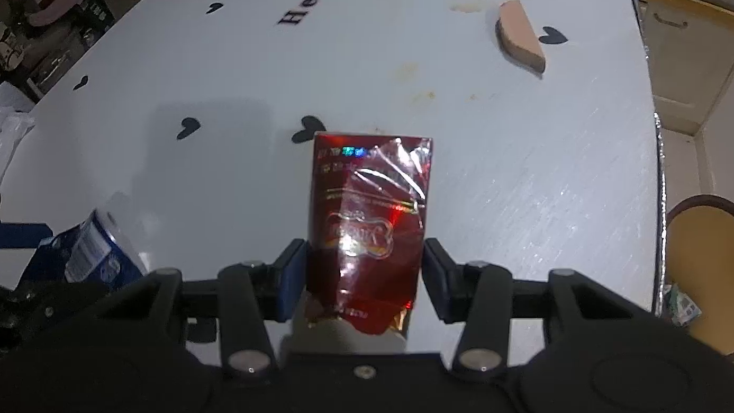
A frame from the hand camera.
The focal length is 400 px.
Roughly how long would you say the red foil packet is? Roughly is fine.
7 cm
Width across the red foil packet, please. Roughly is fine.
4 cm
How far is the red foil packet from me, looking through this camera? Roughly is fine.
14 cm
